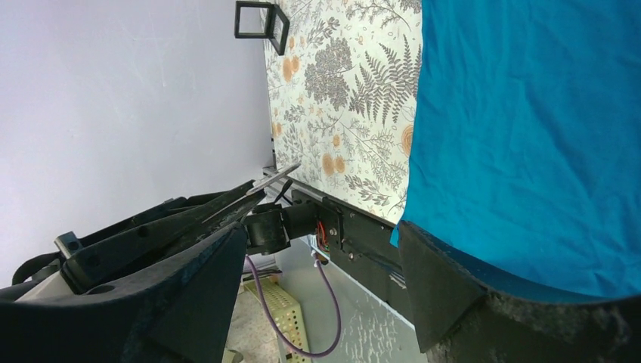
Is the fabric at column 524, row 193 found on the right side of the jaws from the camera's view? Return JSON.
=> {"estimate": true}
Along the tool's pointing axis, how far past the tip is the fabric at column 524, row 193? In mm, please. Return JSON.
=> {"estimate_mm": 89}
